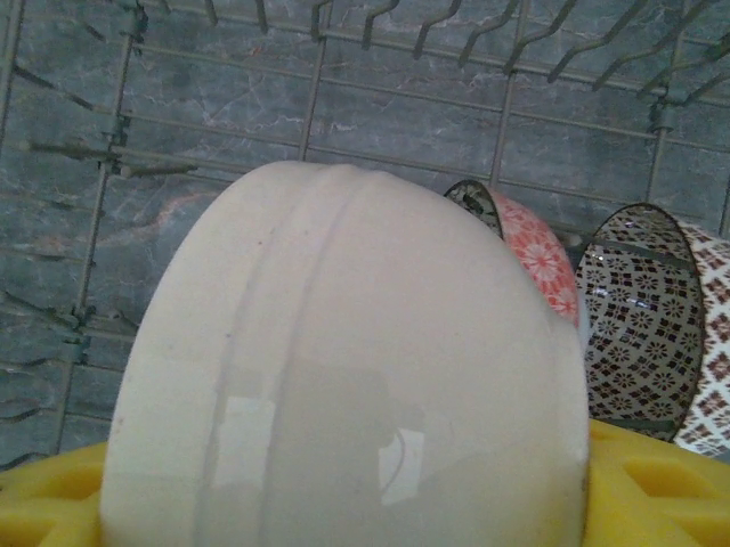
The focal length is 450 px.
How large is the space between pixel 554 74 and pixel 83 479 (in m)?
0.26

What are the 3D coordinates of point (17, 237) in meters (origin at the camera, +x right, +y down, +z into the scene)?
(-0.225, -0.021, 0.283)

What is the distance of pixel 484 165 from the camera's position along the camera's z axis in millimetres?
286

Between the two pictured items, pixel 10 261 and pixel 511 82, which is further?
pixel 10 261

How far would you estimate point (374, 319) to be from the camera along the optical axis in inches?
2.51

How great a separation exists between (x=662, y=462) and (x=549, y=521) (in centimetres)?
2.1

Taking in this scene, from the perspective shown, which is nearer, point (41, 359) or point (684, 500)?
point (684, 500)

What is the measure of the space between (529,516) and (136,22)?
0.29m

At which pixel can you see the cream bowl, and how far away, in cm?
(342, 377), 6.1 cm

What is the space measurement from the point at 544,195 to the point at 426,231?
24.0 cm

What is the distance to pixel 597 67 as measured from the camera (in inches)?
11.24

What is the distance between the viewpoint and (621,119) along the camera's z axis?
28.6cm

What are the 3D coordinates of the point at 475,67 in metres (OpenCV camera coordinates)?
(0.068, -0.131, 0.287)

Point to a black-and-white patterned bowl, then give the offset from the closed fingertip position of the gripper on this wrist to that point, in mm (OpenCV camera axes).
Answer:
(639, 307), offset (144, -15, 144)

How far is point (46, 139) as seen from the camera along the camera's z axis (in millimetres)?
283

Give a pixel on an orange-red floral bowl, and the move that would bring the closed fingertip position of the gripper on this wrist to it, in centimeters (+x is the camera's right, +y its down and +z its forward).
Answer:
(534,248), offset (5.5, -4.2, 5.6)

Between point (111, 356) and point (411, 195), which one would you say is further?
point (111, 356)

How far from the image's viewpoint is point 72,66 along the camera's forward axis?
284 millimetres

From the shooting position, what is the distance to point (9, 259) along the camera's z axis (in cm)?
28.2

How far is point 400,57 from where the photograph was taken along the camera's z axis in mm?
286
